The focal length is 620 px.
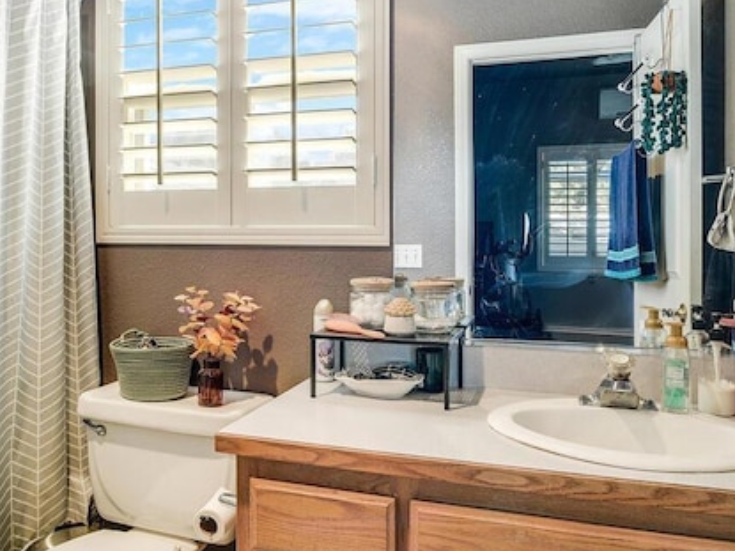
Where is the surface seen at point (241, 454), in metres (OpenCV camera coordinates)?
(-0.26, 0.36, 1.26)

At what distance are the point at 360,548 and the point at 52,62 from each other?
1.63 meters

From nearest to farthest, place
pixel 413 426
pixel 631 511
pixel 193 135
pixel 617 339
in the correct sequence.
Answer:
pixel 631 511 < pixel 413 426 < pixel 617 339 < pixel 193 135

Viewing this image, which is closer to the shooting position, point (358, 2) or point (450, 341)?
point (450, 341)

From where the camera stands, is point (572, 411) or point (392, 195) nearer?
point (572, 411)

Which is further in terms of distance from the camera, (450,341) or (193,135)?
(193,135)

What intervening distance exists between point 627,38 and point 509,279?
0.67 metres

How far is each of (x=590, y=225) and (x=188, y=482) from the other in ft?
4.08

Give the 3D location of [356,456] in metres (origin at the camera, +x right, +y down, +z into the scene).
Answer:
(-0.02, 0.34, 1.19)

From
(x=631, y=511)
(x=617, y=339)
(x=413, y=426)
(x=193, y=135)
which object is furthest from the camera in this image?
(x=193, y=135)

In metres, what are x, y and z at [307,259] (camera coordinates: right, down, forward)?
(-0.18, -0.05, 1.84)

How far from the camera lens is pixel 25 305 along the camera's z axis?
70.5 inches

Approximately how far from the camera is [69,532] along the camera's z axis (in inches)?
72.2

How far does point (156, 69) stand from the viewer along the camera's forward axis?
190 centimetres

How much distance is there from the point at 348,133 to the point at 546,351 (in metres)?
0.79

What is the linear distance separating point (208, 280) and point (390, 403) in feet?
2.44

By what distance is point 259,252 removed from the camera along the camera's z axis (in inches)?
73.7

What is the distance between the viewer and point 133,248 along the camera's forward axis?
1999mm

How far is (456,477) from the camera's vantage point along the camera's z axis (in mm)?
1135

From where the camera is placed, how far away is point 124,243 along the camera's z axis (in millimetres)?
1996

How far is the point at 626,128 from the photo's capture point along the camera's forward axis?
5.11 ft

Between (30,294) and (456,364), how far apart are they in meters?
1.25

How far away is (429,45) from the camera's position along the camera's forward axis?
5.53ft
